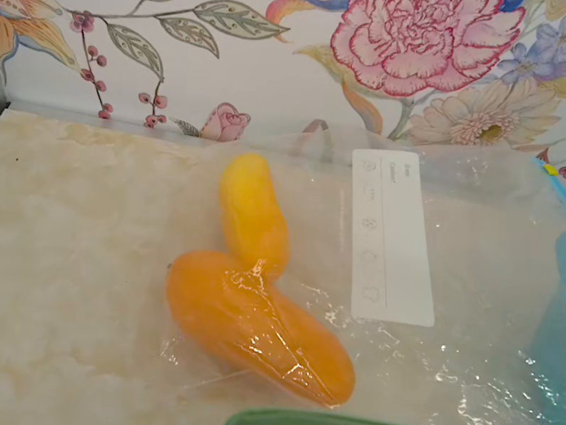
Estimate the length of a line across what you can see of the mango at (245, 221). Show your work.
True size ~ 5.1 cm
Opposite edges: (222, 229), (280, 211)
Apparent size = sqrt((280 - 222)**2 + (229 - 211)**2) = 61 px
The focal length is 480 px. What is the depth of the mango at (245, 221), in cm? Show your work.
Depth = focal length * true size / apparent size = 480 * 5.1 / 61 = 40.1 cm
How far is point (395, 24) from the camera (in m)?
0.430
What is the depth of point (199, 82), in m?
0.507
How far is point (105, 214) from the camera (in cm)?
45.8
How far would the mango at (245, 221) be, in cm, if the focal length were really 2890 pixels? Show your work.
Depth = focal length * true size / apparent size = 2890 * 5.1 / 61 = 241.6 cm
